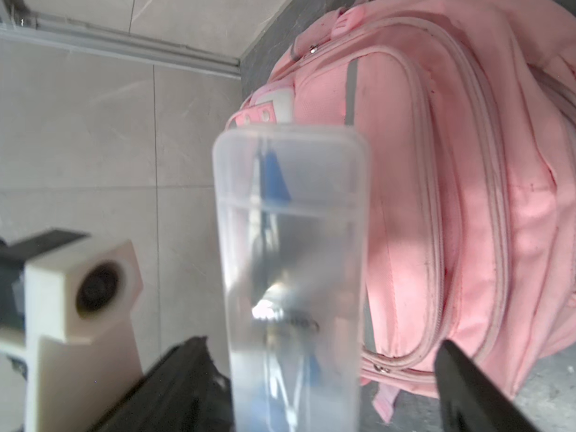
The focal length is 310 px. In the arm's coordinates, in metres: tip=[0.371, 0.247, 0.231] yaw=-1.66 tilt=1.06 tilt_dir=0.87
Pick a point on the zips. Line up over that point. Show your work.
Zips: at (431, 194)
Where the gripper would land: (536, 275)
Offset right in the picture ≈ -0.040 m
Offset up in the picture ≈ 0.044 m
Picture right, in the arm's axes = (cos(yaw), sin(yaw)) = (cos(-1.66), sin(-1.66)) = (-0.089, -0.996)
Picture up, in the arm's axes = (-sin(yaw), cos(yaw)) = (0.996, -0.089)
Move = offset right × picture right + offset up × picture up = -0.040 × (-0.089, -0.996) + 0.044 × (0.996, -0.089) = (0.047, 0.036) m
Target = tip + move = (0.371, 0.247) + (0.047, 0.036) = (0.418, 0.283) m
Distance to move = √(0.047² + 0.036²) = 0.059 m
Lined up before the move (within 0.02 m)? 0.059 ≥ 0.02, so no
